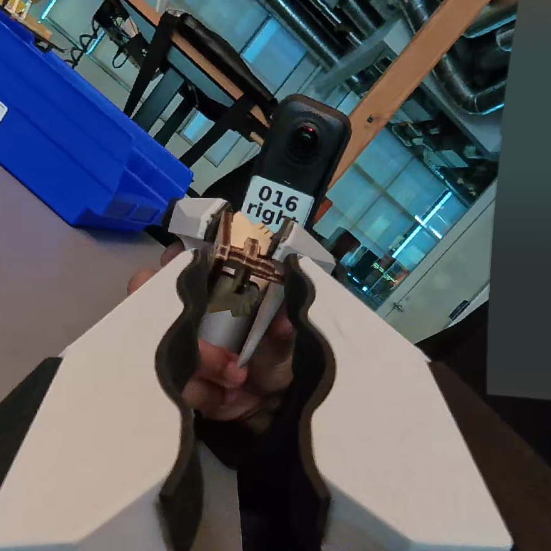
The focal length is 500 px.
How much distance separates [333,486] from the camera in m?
0.07

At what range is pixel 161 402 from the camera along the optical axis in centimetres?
8.2

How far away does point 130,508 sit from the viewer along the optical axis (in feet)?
0.21

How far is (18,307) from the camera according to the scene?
0.28 metres

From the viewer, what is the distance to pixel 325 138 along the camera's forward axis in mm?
291

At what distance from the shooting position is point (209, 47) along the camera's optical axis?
1.61 meters

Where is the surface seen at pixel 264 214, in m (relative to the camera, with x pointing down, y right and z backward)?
(-0.035, -0.008, -0.308)

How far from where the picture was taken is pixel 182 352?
0.10 m

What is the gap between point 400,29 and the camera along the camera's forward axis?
426.5cm

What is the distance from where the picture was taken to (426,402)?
3.34 inches
